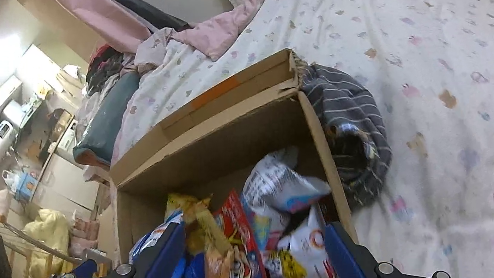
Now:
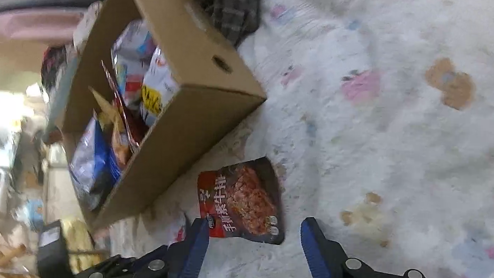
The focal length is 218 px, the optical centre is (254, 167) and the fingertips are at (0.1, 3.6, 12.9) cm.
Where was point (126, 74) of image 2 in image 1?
[269, 229]
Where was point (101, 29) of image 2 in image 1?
[229, 132]
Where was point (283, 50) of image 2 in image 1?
[392, 244]
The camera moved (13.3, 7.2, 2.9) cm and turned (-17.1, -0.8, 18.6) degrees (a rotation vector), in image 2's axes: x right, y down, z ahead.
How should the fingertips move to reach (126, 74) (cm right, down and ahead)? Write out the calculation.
In image 1: (269, 229)
Lens distortion: too large to triangulate
Depth by eye ≈ 15.3 cm
Right of the camera ≈ -11.2 cm
Down from the camera ≈ -8.1 cm
Offset = (right, down, depth) − fingertips = (-11.2, -8.1, 15.3) − (0.1, 3.6, 12.9) = (-11.3, -11.7, 2.4) cm
Would the fingertips close on that exact spot? no
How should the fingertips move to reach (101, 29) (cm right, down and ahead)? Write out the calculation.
In image 1: (229, 132)
Lens distortion: too large to triangulate
Depth by eye ≈ 16.2 cm
Right of the camera ≈ -17.3 cm
Down from the camera ≈ -15.7 cm
Offset = (right, down, depth) − fingertips = (-17.3, -15.7, 16.2) − (0.1, 3.6, 12.9) = (-17.4, -19.3, 3.3) cm
Would the fingertips close on that exact spot? no
